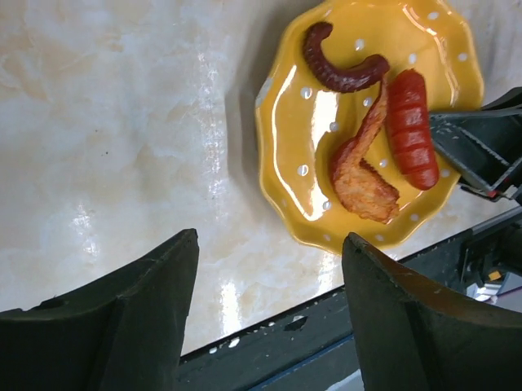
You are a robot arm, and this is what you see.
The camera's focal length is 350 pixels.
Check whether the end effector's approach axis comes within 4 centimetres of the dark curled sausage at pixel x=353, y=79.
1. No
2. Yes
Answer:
1
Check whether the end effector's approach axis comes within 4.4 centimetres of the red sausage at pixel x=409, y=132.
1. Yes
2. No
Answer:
2
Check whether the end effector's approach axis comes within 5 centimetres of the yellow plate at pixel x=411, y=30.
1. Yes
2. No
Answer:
2
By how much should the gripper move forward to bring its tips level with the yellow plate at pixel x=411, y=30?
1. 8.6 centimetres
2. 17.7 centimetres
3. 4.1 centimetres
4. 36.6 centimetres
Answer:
2
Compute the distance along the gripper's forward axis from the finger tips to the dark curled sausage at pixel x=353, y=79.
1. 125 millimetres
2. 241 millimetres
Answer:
1
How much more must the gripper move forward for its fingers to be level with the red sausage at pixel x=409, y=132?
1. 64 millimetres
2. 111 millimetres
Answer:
2
